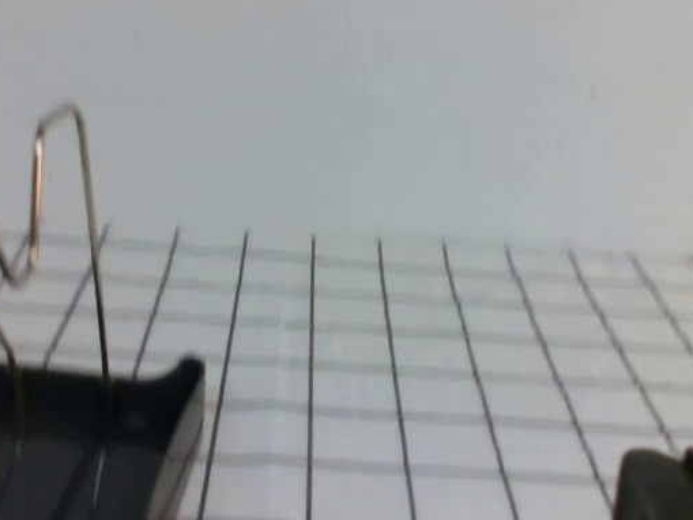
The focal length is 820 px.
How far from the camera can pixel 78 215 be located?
60.0cm

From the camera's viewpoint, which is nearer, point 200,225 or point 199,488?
point 199,488

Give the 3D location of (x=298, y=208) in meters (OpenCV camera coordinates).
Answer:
(-0.035, -0.037, 0.606)

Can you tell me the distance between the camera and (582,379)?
49.4cm

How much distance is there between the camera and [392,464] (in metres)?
0.411

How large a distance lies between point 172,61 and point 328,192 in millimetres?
140

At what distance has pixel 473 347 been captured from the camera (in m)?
0.510

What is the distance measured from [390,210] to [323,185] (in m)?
0.053

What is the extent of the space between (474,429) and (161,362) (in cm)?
17.8

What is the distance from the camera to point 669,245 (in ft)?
2.107

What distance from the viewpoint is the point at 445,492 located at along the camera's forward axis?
399mm

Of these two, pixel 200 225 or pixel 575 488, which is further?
pixel 200 225

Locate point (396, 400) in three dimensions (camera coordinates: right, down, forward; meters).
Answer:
(0.028, 0.079, 0.457)

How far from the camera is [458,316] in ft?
1.768

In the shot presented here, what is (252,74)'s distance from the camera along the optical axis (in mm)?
556

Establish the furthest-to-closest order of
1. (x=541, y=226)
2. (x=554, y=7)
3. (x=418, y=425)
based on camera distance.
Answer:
(x=541, y=226) → (x=554, y=7) → (x=418, y=425)

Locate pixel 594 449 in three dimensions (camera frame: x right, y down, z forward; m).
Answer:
(0.132, 0.101, 0.438)

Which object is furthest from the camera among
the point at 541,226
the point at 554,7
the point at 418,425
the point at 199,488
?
the point at 541,226

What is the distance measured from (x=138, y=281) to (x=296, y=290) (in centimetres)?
10.2

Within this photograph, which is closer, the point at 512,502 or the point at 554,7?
the point at 512,502

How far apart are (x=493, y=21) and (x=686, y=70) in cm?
14.1

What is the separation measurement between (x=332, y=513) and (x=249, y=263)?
230 mm

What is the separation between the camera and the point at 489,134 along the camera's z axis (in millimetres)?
587
